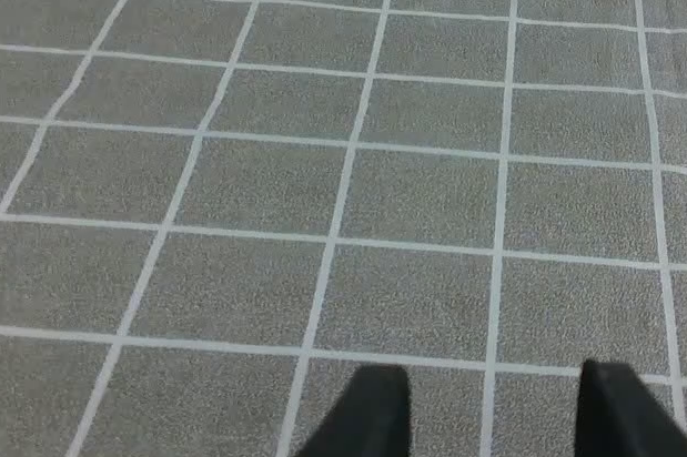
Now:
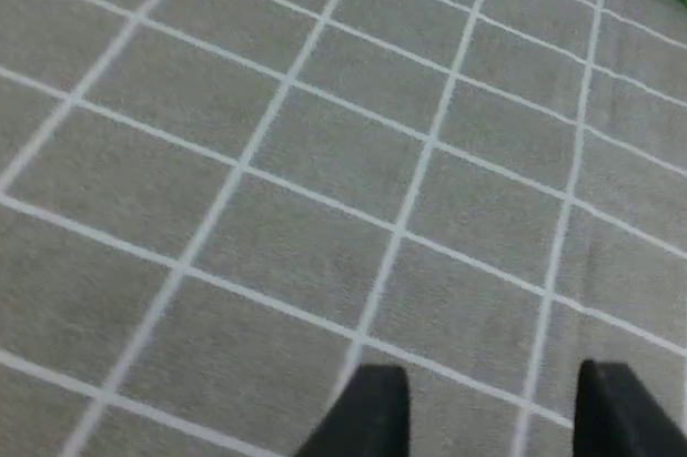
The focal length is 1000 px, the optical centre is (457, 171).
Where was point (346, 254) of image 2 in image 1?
[454, 291]
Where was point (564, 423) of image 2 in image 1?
out of view
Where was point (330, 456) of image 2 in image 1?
on the gripper
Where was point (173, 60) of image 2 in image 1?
[245, 160]
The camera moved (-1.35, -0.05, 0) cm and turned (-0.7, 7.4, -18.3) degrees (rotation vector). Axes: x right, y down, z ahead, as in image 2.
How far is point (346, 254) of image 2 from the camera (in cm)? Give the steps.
Match in image 1: (454, 291)
Lens distortion: small
Without the rotation = (454, 291) rotated by (0.7, -7.4, 18.3) degrees = (290, 252)
Parallax in x = 290 - 346 = -56 px
Pixels from centre = 290 - 457 = -167 px
Depth = (focal length × move right - pixels from centre × move ahead) / parallax = (1000 × (-1.35) - (-167) × 0) / (-56) = (-1350 - 0) / (-56) = -1350 / (-56) = 24.1 cm
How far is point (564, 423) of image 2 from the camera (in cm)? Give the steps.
Match in image 1: out of view, so can't triangulate
Estimated depth ≈ 24.3 cm
